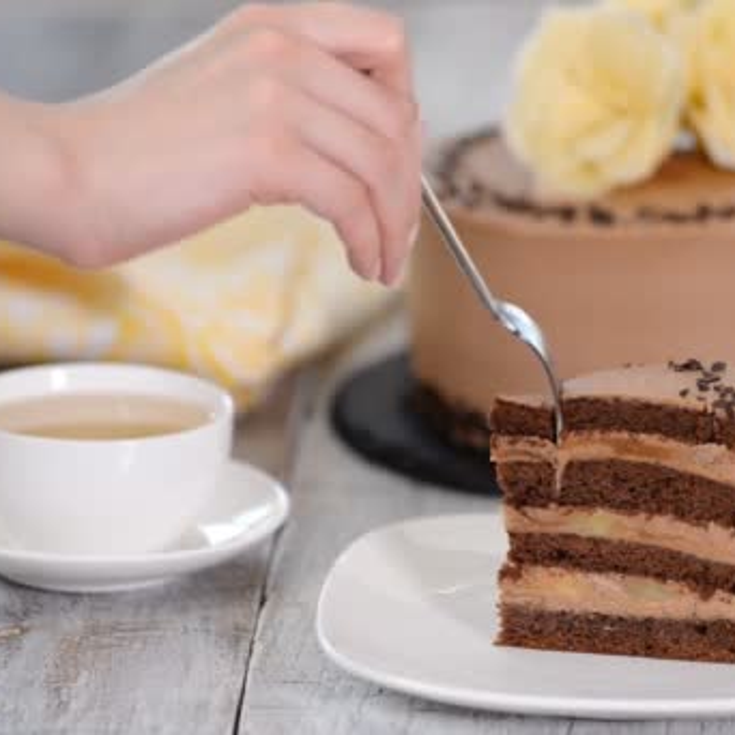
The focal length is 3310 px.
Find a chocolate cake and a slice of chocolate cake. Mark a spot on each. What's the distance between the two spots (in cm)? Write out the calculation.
Chocolate cake: pixel (671, 286), depth ~ 122.3 cm
Slice of chocolate cake: pixel (639, 514), depth ~ 108.0 cm
Difference across the image ~ 8.0 cm
Depth difference = 122.3 - 108.0 = 14.3 cm
Total distance = sqrt(difference across the image**2 + depth difference**2) = sqrt(8.0**2 + 14.3**2) = 16.4 cm
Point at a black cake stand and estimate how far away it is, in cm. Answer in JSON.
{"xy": [469, 471], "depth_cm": 125.3}
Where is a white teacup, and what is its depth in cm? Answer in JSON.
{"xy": [76, 467], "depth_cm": 110.9}
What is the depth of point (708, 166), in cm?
128.0
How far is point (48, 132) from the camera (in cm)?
101.7
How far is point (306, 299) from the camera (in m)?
1.356
